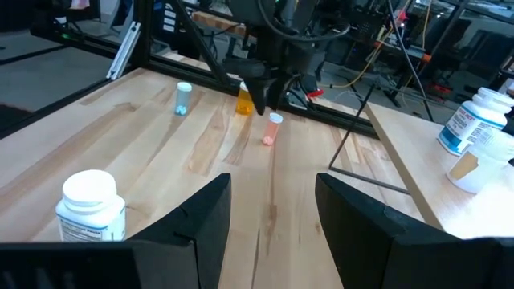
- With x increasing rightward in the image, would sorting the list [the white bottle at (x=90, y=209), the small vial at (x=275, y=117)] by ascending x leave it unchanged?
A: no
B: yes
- B
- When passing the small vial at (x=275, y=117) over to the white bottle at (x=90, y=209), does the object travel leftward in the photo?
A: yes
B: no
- A
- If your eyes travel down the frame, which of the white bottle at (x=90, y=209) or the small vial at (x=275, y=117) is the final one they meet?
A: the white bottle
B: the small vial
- A
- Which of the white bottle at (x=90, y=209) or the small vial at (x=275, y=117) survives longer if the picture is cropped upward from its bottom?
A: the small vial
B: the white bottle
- A
